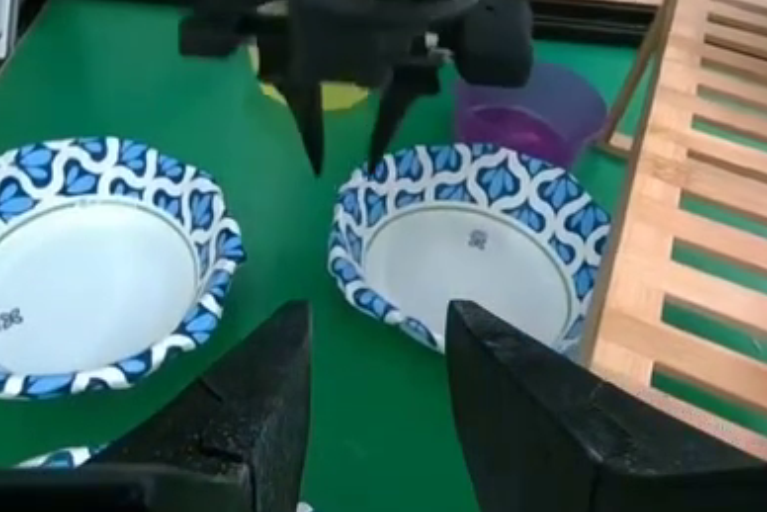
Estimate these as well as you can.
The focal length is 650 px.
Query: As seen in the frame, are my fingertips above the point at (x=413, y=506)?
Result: yes
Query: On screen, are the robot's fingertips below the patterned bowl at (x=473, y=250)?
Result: yes
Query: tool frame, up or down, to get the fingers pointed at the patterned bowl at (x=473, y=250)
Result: down
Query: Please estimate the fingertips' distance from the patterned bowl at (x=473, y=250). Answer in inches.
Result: 13.1
